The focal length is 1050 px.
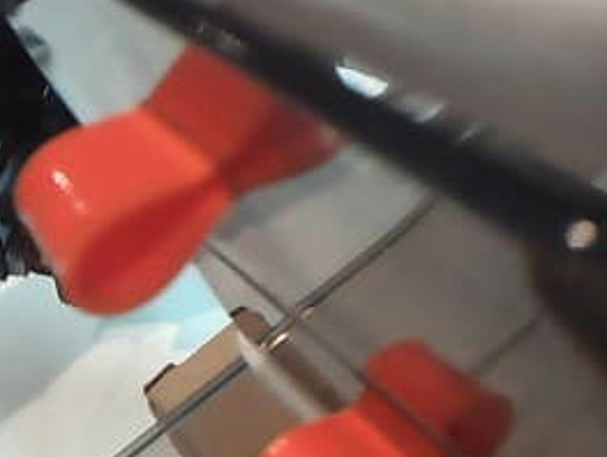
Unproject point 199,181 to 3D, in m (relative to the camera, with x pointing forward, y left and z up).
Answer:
(0.083, 0.008, 0.004)

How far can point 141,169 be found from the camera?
8.4 centimetres

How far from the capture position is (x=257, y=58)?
7.4 centimetres

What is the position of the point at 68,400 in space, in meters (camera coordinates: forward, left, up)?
(0.410, 0.092, -0.067)

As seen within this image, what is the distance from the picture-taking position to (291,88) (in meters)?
0.073

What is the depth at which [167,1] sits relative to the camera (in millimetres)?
80

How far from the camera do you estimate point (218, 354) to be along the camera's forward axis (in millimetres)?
261

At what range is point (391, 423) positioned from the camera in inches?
4.70

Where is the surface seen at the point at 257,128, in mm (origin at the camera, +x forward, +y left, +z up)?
(81, 4, 8)

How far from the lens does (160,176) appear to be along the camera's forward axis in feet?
0.272

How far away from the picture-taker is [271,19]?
68 mm

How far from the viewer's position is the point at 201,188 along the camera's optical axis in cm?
8.3
